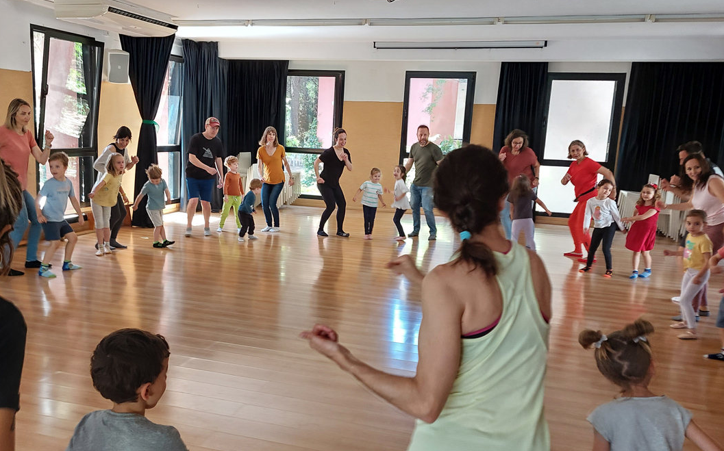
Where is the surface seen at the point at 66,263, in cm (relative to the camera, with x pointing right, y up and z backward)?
(-275, -36, -519)

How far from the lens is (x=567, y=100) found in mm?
9337

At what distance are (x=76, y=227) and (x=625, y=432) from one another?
6.91 meters

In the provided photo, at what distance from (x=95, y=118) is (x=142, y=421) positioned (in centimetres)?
680

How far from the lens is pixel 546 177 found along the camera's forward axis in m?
9.63

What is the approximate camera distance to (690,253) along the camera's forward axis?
14.3 feet

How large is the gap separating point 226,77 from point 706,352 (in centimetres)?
845

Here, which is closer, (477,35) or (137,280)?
(137,280)

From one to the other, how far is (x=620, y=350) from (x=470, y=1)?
486 centimetres

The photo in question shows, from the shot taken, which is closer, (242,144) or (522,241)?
(522,241)

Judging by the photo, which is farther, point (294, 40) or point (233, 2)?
point (294, 40)

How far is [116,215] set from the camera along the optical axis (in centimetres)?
616

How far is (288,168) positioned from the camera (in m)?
7.99

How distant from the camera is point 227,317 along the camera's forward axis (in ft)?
13.6

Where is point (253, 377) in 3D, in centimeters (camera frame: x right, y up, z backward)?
(-61, -86, -315)

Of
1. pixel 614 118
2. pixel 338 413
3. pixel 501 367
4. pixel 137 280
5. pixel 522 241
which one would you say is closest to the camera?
pixel 501 367

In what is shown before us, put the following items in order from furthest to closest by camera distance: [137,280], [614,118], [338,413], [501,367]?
1. [614,118]
2. [137,280]
3. [338,413]
4. [501,367]

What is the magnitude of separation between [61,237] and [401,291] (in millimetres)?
3275

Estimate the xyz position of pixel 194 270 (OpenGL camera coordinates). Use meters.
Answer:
(-1.64, -0.44, -5.45)

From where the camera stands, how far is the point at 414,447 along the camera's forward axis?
1.09 meters

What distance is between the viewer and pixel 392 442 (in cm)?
255

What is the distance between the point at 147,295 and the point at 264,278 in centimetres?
110

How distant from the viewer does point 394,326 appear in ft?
13.7
